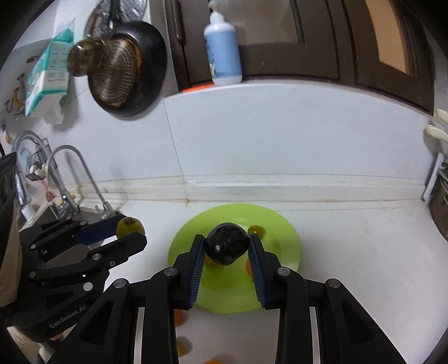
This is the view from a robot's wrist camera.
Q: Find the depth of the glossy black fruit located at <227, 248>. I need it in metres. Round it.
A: 0.11 m
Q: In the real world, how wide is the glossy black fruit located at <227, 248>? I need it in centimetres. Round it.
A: 3 cm
